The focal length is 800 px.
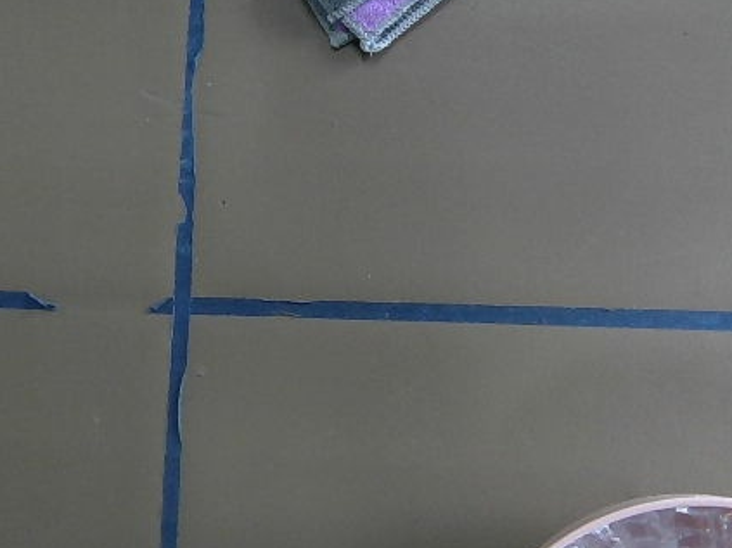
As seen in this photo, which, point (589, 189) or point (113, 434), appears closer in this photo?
point (589, 189)

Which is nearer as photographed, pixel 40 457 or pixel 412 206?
pixel 412 206

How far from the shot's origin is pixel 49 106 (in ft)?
1.529

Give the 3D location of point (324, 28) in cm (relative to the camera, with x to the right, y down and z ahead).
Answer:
(-2.3, -13.5, 43.8)

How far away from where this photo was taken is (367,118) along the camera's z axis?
0.434 meters

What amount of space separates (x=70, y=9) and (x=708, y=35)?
35.5cm

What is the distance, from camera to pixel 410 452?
1.393 feet

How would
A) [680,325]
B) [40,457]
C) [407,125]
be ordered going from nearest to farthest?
[680,325] < [407,125] < [40,457]

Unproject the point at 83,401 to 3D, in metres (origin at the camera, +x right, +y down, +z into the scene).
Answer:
(-0.156, 0.071, 0.457)

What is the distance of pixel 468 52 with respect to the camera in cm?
42.6

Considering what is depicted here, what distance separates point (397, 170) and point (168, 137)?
0.131 m

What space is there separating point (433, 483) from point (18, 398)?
237 mm

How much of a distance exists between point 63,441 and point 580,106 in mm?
337

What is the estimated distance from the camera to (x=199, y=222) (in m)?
0.449

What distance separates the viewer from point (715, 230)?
401 millimetres

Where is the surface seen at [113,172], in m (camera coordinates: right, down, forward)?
(-0.142, -0.058, 0.458)

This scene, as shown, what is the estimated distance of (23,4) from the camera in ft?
1.544

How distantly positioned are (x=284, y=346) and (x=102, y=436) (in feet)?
0.374

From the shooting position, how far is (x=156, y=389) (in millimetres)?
450

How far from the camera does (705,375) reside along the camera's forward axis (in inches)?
15.75

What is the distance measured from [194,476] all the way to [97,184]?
0.563 ft

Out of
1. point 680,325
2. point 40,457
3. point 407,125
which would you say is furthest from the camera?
point 40,457
